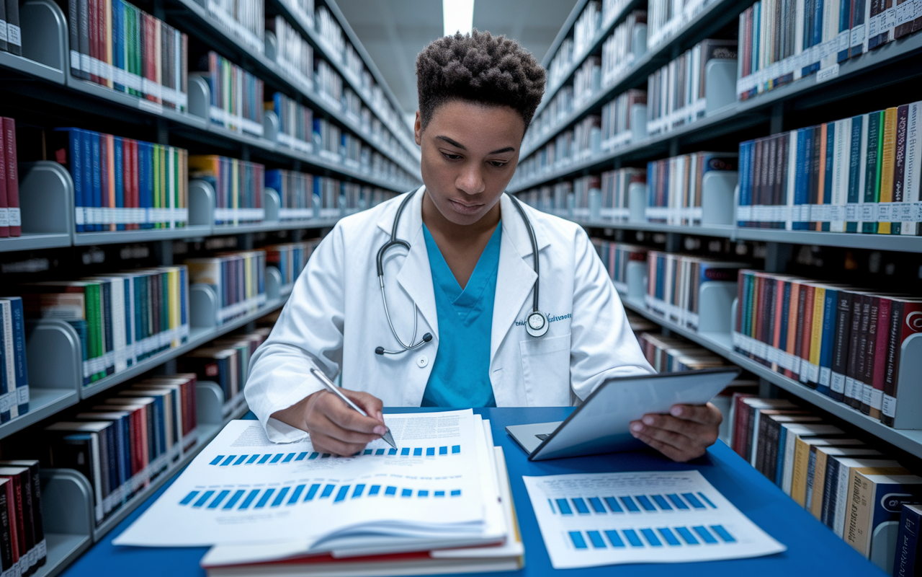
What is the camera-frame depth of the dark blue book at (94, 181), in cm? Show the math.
Opposite edges: (94, 132), (99, 231)
True size parallel to the image plane ≈ 28.2 cm
Apparent size = sqrt((99 - 94)^2 + (231 - 132)^2) = 99 px
Focal length ≈ 520 px
Distance = focal length * true size / apparent size = 520 * 28.2 / 99 = 148.1 cm
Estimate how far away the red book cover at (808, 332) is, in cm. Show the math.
Opposite edges: (810, 282), (802, 382)
True size parallel to the image plane ≈ 26.6 cm
Apparent size = sqrt((810 - 802)^2 + (382 - 282)^2) = 100 px
Distance = focal length * true size / apparent size = 520 * 26.6 / 100 = 138.3 cm
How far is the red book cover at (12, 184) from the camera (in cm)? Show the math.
Opposite edges: (5, 117), (12, 237)
True size parallel to the image plane ≈ 27.1 cm
Apparent size = sqrt((12 - 5)^2 + (237 - 117)^2) = 120 px
Distance = focal length * true size / apparent size = 520 * 27.1 / 120 = 117.4 cm
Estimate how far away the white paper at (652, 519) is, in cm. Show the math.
Opposite edges: (550, 557), (784, 546)
True size parallel to the image plane ≈ 26.1 cm
Apparent size = sqrt((784 - 550)^2 + (557 - 546)^2) = 234 px
Distance = focal length * true size / apparent size = 520 * 26.1 / 234 = 58.0 cm
